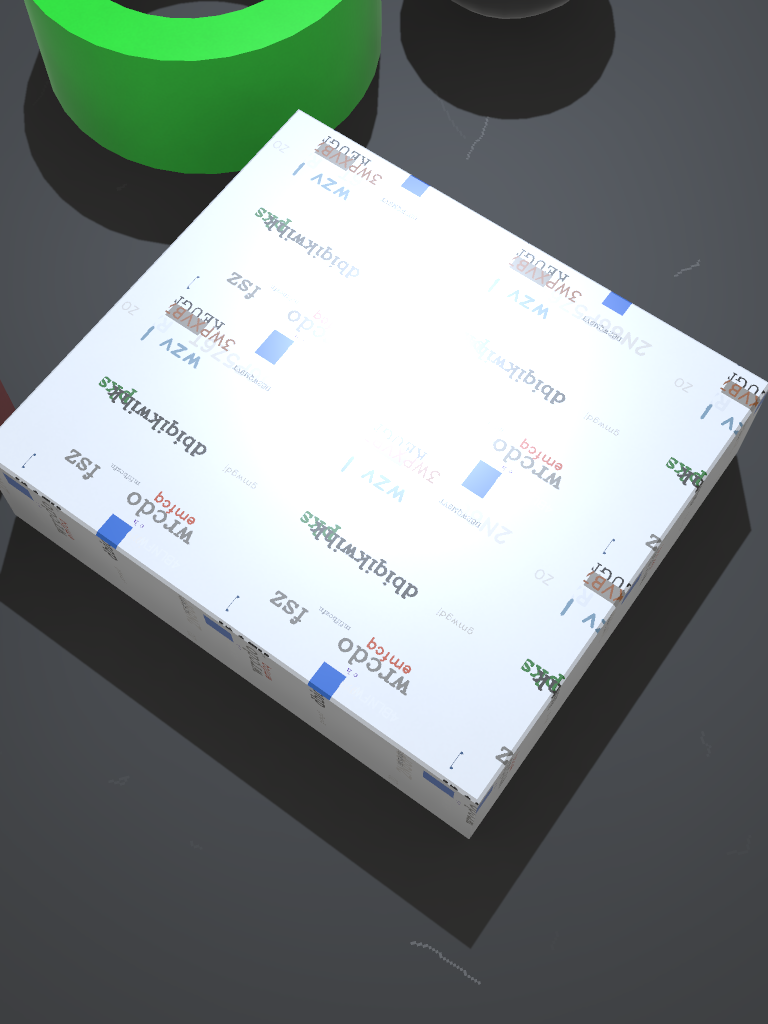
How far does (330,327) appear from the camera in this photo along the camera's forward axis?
1.149ft

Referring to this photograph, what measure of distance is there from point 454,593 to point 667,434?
0.218 ft

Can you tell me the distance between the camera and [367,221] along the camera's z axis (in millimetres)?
363

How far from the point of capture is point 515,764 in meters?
0.328

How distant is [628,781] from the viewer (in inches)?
13.47

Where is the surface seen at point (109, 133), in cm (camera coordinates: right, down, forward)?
(-8.1, -11.2, 41.3)

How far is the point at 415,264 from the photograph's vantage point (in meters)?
0.358

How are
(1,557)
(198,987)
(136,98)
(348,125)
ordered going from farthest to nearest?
1. (348,125)
2. (136,98)
3. (1,557)
4. (198,987)

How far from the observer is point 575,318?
351mm

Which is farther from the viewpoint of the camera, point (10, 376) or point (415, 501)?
point (10, 376)

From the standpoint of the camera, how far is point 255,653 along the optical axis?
321mm

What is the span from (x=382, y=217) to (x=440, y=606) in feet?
0.357

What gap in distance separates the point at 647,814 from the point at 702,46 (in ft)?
0.797

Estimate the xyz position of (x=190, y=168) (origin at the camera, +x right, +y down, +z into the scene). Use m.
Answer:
(-0.058, -0.102, 0.416)

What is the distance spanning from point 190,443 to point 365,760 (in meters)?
0.088

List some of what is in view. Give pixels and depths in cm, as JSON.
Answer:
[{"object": "box", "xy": [378, 460], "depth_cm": 33.5}]

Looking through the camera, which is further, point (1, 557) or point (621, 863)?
point (1, 557)

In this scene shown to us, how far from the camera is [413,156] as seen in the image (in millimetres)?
420
